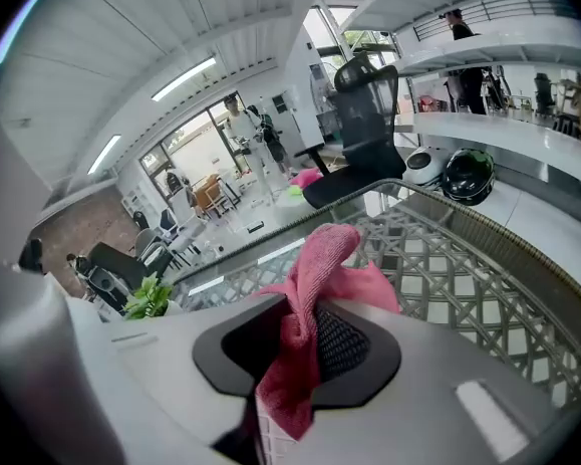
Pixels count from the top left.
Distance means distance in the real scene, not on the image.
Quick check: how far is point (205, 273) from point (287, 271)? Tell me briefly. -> ~22.1 cm
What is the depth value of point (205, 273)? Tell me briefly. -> Close to 33.5 cm.
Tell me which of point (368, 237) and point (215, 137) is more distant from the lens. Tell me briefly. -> Point (215, 137) is further away.
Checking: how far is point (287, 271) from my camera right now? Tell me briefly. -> Estimated at 24.6 cm.
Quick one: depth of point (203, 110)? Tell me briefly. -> That's 301.3 cm.
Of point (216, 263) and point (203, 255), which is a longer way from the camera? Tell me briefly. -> Looks like point (203, 255).
